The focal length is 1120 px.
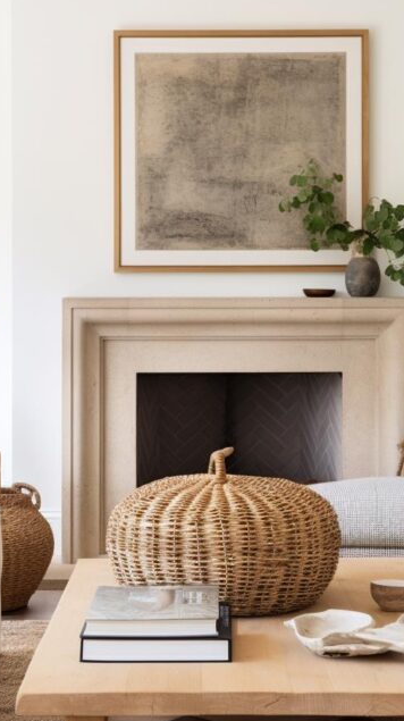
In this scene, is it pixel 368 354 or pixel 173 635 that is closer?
pixel 173 635

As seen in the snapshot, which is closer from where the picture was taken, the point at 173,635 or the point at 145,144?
the point at 173,635

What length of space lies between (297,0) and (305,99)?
41 cm

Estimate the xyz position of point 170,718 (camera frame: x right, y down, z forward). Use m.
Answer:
(-0.06, 0.70, 2.20)

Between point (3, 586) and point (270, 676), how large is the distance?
2.05 m

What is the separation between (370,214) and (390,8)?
2.88 feet

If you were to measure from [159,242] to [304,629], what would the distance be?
293cm

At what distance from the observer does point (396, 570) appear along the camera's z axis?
2.57 metres

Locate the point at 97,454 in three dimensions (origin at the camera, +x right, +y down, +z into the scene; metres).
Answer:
(-0.43, 0.39, 4.63)

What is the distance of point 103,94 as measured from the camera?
467cm

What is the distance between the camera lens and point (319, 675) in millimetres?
1754

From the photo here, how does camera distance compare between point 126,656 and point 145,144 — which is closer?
point 126,656

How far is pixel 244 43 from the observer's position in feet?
15.2

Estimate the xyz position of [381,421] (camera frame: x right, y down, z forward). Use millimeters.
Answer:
(750, 256, 4684)

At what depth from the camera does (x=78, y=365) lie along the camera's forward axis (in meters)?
4.58

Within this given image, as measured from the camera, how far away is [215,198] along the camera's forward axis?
467 centimetres

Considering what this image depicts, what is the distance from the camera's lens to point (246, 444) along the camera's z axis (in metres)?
5.08

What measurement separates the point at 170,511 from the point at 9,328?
313 centimetres

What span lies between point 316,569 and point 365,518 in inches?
58.4

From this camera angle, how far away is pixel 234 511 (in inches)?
79.8

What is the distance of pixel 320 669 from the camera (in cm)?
178
